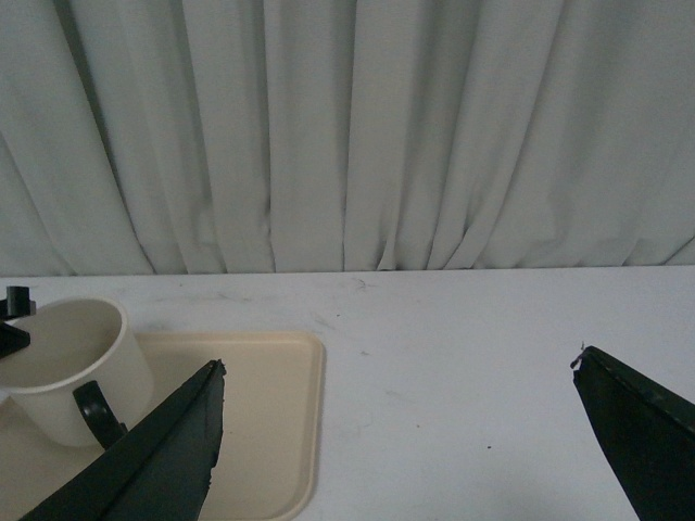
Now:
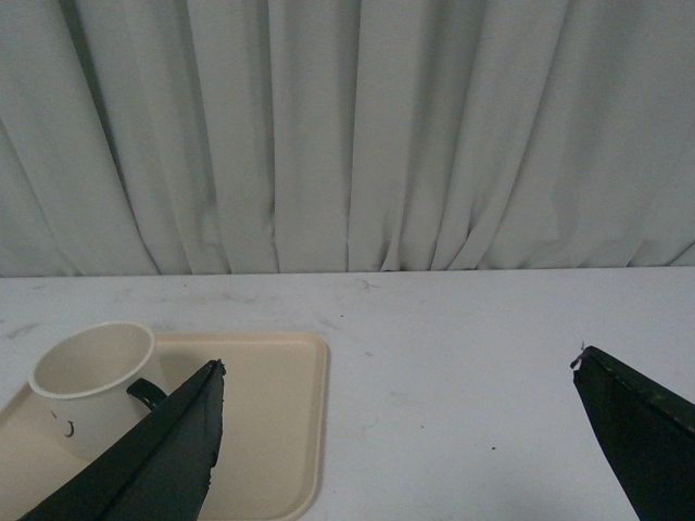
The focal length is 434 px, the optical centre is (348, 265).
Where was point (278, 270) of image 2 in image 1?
[274, 270]
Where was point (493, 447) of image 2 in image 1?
[489, 446]
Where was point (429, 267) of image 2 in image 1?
[425, 266]
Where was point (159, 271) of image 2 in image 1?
[154, 271]
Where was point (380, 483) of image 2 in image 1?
[376, 482]
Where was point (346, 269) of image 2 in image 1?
[343, 269]
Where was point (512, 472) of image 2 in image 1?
[508, 471]
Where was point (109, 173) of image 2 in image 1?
[104, 172]
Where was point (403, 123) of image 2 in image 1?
[399, 122]
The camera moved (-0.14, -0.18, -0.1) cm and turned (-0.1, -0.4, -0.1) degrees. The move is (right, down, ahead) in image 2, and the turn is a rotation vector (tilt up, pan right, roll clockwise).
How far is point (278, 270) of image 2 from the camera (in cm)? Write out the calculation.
In image 1: (274, 270)
Lens distortion: small
Corrected for the turn = (274, 270) rotated by (0.1, 0.4, 0.1) degrees = (277, 269)
Disparity in x = 277 - 278 = -1 px, too small to triangulate
Estimated depth ≈ 63.4 cm
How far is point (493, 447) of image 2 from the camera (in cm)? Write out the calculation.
In image 1: (489, 446)
Lens distortion: small
Corrected for the turn = (489, 446) rotated by (0.1, 0.4, 0.1) degrees = (492, 446)
Disparity in x = 492 - 493 = -1 px, too small to triangulate
Estimated depth ≈ 37.8 cm
